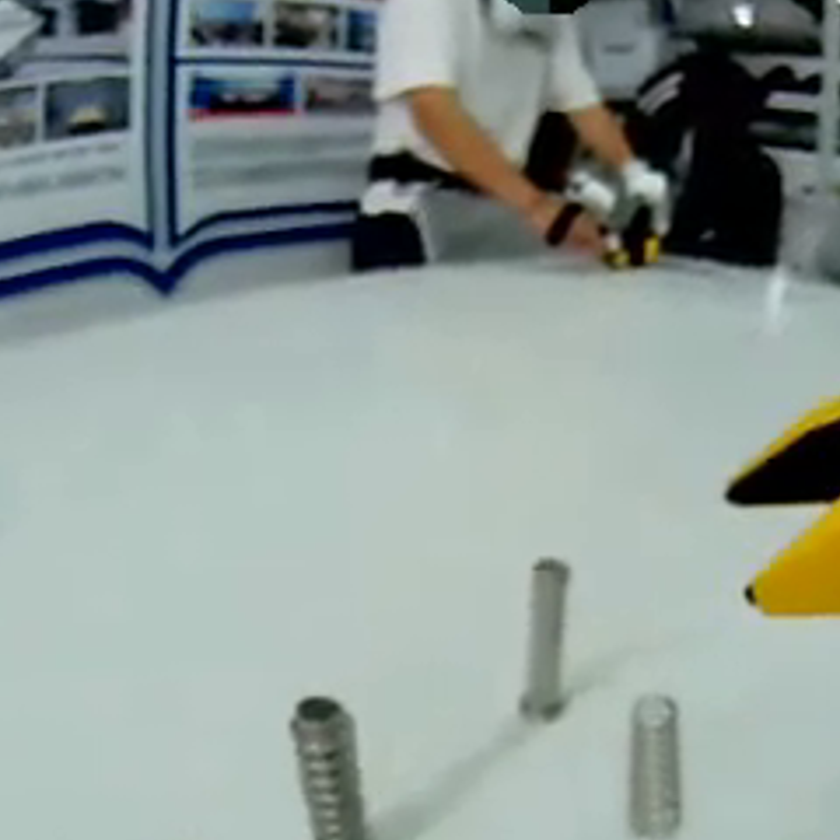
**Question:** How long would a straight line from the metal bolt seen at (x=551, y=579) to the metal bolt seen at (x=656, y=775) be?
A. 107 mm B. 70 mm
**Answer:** B.

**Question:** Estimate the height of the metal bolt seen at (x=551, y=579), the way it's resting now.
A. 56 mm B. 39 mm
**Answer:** A.

